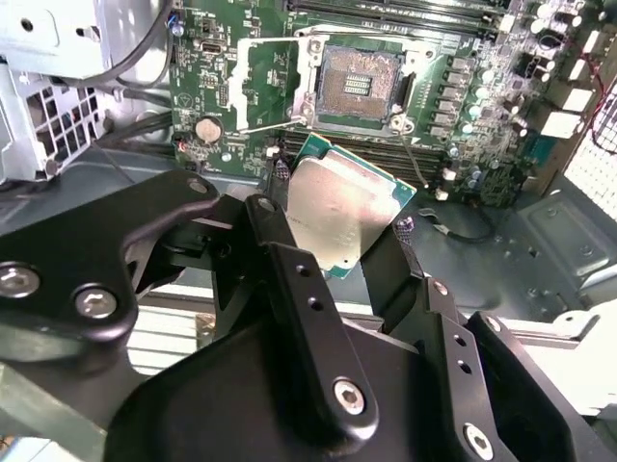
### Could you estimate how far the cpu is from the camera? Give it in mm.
Approximately 147 mm.

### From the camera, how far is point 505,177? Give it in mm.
Approximately 332 mm.

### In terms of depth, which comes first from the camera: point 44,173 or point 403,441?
Point 403,441.

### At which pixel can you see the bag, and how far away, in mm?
No bag in this image.

